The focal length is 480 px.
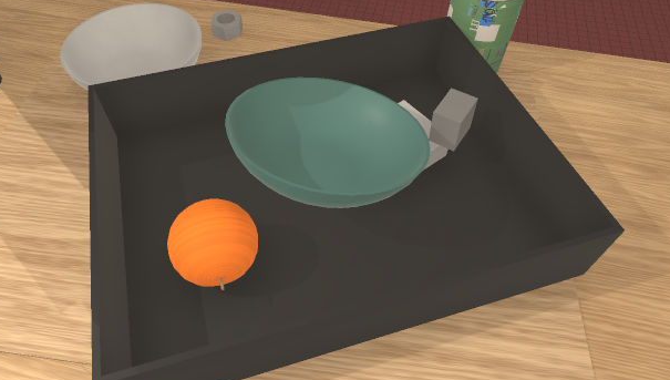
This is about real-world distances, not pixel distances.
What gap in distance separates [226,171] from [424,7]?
1.483m

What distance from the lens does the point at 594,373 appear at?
0.400 meters

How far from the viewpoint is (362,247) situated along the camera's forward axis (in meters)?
0.455

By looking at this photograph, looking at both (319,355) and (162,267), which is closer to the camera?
(319,355)

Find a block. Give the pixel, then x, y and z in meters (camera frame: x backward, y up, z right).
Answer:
(452, 119), at (-0.458, 0.067, 0.110)

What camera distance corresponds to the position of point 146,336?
39.9 centimetres

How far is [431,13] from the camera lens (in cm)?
173.9

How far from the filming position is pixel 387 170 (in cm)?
45.7

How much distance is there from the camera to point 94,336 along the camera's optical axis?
325 mm

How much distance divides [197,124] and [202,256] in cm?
21.8

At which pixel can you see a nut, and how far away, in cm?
[226,24], 63.2 cm

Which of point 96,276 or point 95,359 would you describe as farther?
point 96,276

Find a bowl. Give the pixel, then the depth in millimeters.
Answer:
[131,43], 617 millimeters

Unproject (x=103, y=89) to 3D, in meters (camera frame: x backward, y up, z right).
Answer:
(-0.476, 0.102, -0.234)

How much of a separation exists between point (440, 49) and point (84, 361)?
49.2 cm

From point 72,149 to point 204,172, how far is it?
15.6cm

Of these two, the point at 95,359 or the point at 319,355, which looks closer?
the point at 95,359

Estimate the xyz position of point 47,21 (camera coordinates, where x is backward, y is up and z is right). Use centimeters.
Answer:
(-66.3, 24.0, -41.0)

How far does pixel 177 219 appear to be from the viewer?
0.391m

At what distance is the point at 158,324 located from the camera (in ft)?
1.330
